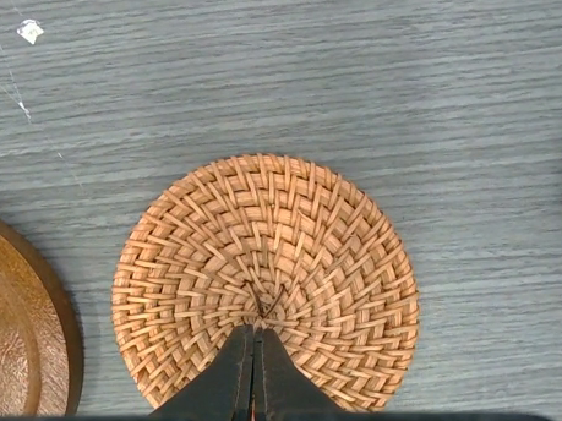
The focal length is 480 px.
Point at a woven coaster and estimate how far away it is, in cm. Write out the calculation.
Position in the image: (260, 240)
Opposite edges: (115, 279), (415, 284)
Span in the image = sqrt((415 - 115)**2 + (284 - 279)**2) = 300 px
True span ~ 9.5 cm
Distance from the camera = focal length * true span / span in the image = 480 * 9.5 / 300 = 15.2 cm
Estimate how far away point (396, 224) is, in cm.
15.5
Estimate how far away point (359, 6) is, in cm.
15.0
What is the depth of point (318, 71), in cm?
15.2
